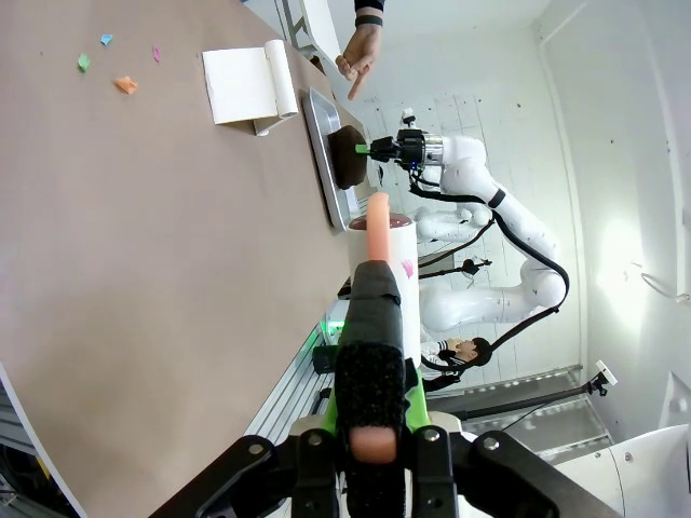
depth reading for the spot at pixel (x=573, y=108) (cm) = 324
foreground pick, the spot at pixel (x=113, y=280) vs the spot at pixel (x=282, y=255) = spot at pixel (x=113, y=280)
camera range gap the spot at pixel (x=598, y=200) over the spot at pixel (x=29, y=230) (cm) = 297
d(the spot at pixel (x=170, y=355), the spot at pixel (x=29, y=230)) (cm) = 16
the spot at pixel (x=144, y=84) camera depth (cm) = 31
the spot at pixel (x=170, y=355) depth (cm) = 30
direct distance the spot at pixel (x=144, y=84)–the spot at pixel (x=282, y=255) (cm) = 33
